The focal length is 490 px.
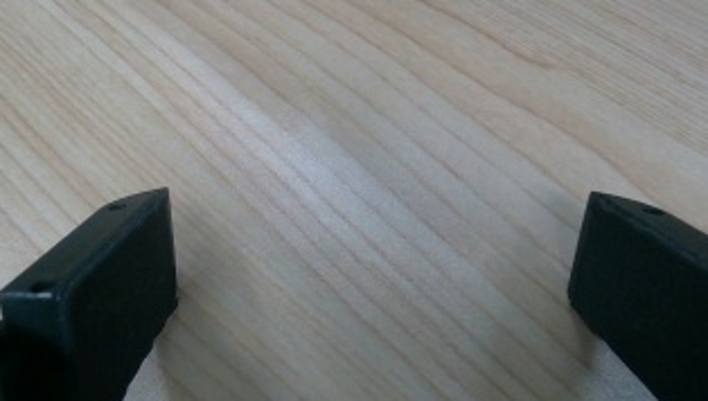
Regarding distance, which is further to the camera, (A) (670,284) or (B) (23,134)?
(B) (23,134)

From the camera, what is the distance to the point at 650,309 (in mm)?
74

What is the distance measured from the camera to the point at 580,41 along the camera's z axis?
5.38 inches

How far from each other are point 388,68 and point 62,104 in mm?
84

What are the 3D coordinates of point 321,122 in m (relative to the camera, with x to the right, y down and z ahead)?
(-0.008, -0.019, 0.120)

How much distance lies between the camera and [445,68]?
0.426 feet

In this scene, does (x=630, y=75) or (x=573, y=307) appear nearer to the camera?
(x=573, y=307)

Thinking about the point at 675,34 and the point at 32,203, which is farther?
the point at 675,34

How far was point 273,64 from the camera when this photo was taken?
0.420 feet

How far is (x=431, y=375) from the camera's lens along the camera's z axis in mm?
95

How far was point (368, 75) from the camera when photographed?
0.127 m

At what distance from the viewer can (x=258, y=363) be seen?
94 millimetres

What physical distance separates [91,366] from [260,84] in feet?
0.269

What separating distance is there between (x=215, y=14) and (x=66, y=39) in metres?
0.041

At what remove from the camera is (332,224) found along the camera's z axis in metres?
0.108

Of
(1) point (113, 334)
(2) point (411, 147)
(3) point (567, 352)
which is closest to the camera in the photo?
(1) point (113, 334)

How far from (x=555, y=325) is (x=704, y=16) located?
10.6 centimetres

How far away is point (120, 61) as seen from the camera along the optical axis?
126mm

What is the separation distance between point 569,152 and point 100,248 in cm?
10.3

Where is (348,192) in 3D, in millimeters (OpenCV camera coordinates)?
(-1, -2, 112)

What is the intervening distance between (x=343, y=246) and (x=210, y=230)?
0.096 feet

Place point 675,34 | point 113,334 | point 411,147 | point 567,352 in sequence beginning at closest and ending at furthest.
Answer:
point 113,334, point 567,352, point 411,147, point 675,34

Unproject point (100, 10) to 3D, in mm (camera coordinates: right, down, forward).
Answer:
(-72, -54, 134)
